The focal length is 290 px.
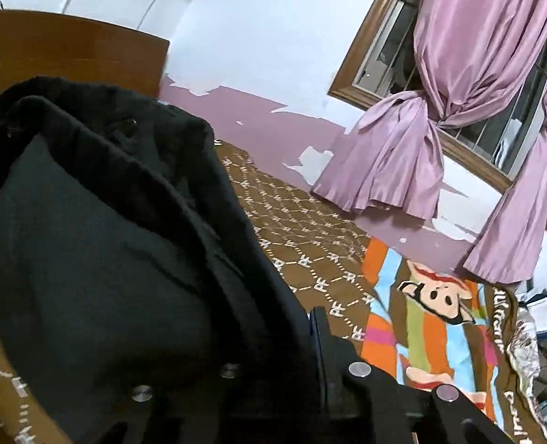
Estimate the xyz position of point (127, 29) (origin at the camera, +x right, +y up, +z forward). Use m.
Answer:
(-0.647, 0.840, 0.906)

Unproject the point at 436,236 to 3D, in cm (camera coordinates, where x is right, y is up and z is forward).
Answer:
(71.2, -5.5, 110.2)

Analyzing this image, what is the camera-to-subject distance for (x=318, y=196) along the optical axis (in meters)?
1.220

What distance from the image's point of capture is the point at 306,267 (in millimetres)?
619

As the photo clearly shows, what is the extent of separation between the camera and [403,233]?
1.154 metres

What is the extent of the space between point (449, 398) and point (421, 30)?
1.231 m

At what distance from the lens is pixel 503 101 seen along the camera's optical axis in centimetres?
79.8

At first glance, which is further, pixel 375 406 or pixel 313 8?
pixel 313 8

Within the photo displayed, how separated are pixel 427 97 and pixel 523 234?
0.725 metres

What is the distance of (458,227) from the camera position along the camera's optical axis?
1.056m

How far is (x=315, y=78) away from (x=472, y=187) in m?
0.821

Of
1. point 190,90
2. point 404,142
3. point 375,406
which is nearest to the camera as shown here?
point 375,406

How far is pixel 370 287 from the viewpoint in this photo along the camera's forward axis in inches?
24.08

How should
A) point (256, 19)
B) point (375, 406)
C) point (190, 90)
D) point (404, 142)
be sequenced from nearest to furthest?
point (375, 406) < point (404, 142) < point (256, 19) < point (190, 90)

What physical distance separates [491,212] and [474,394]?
82.9 centimetres

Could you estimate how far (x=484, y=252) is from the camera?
974 mm

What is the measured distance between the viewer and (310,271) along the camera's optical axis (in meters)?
0.613

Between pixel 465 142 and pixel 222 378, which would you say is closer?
pixel 222 378

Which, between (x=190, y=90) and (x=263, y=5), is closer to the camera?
(x=263, y=5)

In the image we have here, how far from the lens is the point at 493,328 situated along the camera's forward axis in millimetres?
745

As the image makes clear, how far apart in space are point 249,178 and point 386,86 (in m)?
0.732

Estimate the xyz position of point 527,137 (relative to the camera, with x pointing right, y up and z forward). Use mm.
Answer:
(1111, 410, 847)

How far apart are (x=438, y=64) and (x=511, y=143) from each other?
524mm
